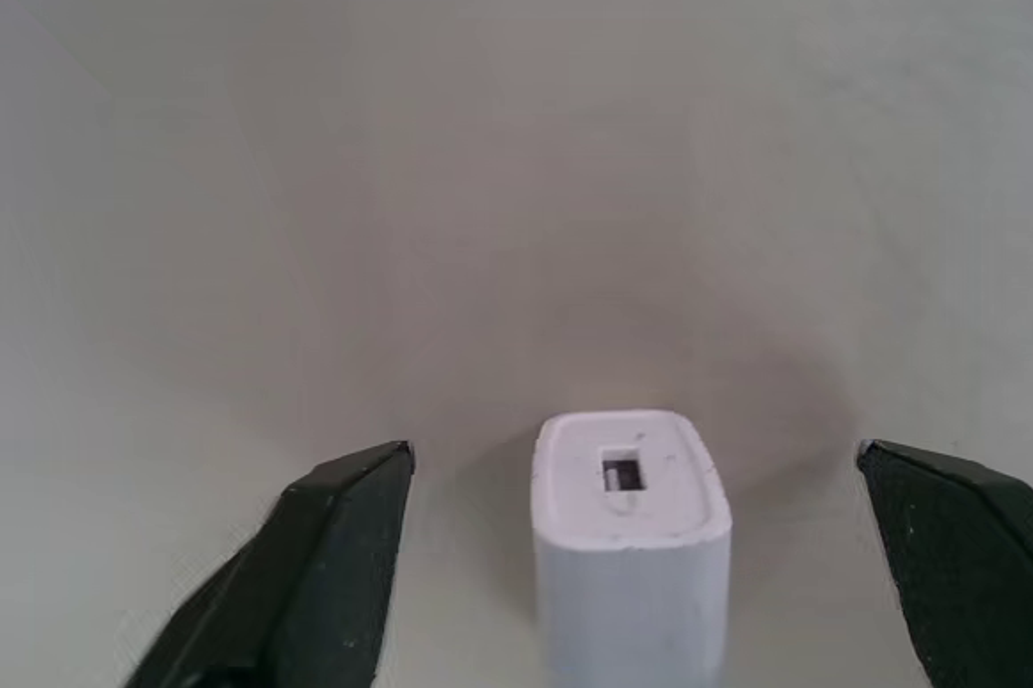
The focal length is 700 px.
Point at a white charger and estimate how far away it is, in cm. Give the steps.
Location: (630, 569)
Endpoints: (540, 628), (727, 615)
Apparent size = sqrt((727 - 540)**2 + (628 - 615)**2) = 187 px
True size ~ 2.3 cm
Distance from the camera = focal length * true size / apparent size = 700 * 2.3 / 187 = 8.6 cm
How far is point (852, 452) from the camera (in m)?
0.107
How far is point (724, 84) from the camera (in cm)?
8.6
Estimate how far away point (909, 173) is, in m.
0.091
